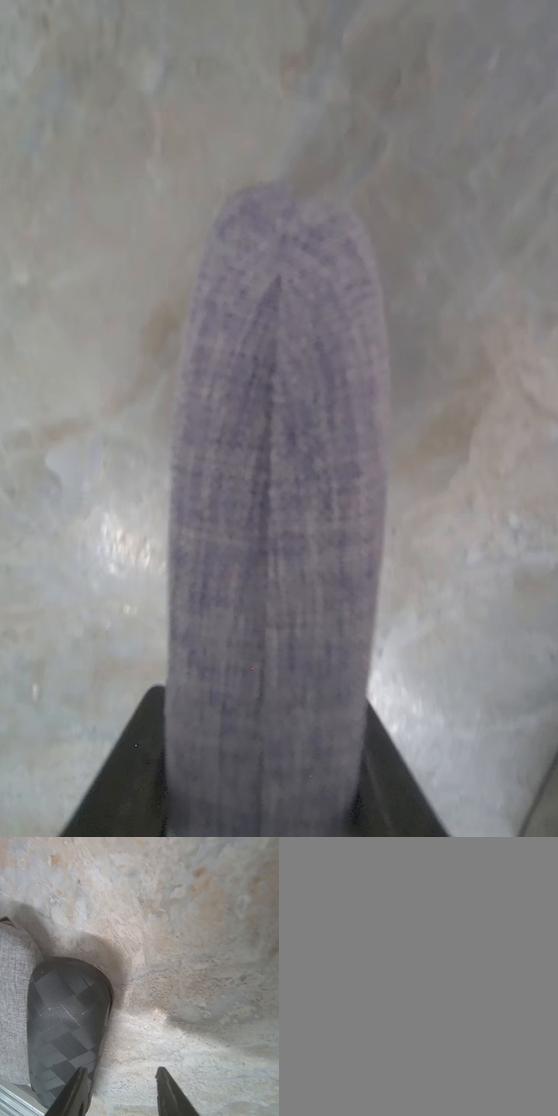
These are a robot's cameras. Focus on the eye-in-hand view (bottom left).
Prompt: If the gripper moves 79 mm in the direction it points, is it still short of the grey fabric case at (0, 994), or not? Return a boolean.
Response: false

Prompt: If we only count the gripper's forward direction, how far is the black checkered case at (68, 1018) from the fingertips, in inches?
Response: 0.8 in

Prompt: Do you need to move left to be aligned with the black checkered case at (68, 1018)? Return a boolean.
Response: true

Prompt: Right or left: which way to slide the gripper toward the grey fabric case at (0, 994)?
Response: left

